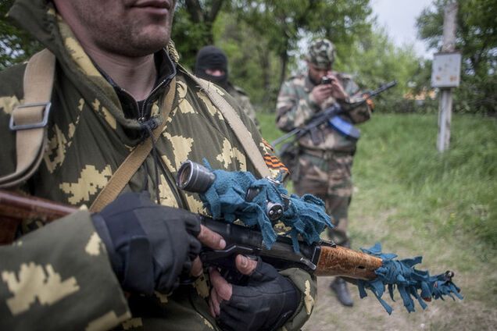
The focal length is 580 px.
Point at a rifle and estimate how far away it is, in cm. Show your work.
Location: (332, 119)
Opposite edges: (273, 146), (396, 83)
Span in the image = sqrt((396 - 273)^2 + (146 - 83)^2) = 138 px
Actual span ≈ 88.7 cm
Depth = focal length * actual span / span in the image = 580 * 88.7 / 138 = 372.8 cm
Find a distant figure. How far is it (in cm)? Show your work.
Location: (327, 142)
Opposite edges: (313, 41), (344, 304)
Span in the image = sqrt((344 - 313)^2 + (304 - 41)^2) = 265 px
Actual span ≈ 170.2 cm
Depth = focal length * actual span / span in the image = 580 * 170.2 / 265 = 372.5 cm
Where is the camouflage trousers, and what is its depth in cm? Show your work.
Location: (327, 186)
Opposite edges: (315, 151), (349, 246)
Span in the image = sqrt((349 - 315)^2 + (246 - 151)^2) = 101 px
Actual span ≈ 65.2 cm
Depth = focal length * actual span / span in the image = 580 * 65.2 / 101 = 374.4 cm
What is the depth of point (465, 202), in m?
4.324
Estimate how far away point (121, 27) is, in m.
1.967
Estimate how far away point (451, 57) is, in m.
4.837
